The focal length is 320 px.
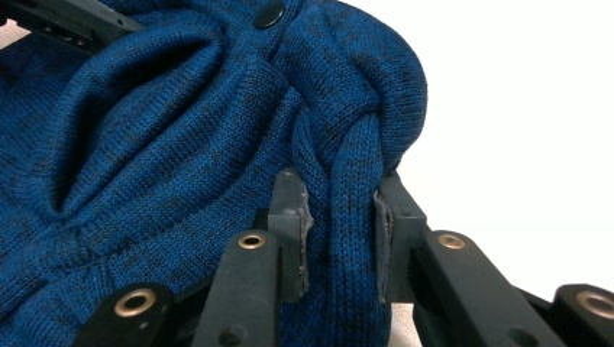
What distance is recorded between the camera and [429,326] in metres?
0.066

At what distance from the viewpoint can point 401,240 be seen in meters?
0.071

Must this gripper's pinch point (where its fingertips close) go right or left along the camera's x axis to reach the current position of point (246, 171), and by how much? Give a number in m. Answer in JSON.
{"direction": "left", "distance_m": 0.029}

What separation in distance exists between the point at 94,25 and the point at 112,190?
0.185 ft

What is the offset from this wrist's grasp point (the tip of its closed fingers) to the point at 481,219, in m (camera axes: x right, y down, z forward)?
(0.055, 0.010, 0.003)

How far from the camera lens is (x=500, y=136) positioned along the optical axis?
126 mm

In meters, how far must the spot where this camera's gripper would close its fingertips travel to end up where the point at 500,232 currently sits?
0.063

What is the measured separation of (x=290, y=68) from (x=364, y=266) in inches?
2.46

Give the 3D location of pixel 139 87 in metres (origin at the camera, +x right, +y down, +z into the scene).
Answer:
(-0.065, -0.033, 0.121)

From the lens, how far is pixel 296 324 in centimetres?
8.9

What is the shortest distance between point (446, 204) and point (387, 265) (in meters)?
0.057

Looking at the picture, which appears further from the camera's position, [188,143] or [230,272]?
[188,143]

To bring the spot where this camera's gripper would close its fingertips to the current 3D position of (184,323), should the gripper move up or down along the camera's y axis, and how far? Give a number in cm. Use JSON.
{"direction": "down", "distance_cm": 2.3}

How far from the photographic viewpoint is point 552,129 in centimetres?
12.6

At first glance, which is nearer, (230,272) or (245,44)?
(230,272)

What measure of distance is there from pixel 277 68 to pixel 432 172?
0.071 m

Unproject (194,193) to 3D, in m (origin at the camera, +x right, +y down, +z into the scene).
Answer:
(-0.035, 0.006, 0.100)

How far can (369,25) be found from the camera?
0.306 ft

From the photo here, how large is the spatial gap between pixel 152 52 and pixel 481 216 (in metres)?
0.132

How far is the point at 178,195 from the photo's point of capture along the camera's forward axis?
9.9cm

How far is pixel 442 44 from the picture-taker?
0.145 m

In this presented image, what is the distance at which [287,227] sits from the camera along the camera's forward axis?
0.242 ft

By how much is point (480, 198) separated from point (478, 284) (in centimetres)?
7.2

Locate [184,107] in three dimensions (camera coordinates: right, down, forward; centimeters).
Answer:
(-4.3, -2.3, 11.0)

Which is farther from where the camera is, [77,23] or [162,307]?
[77,23]
